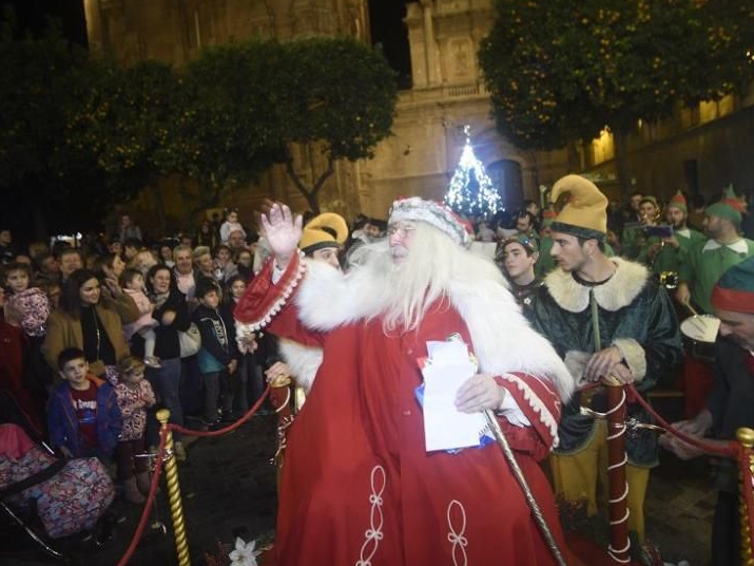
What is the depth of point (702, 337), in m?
3.20
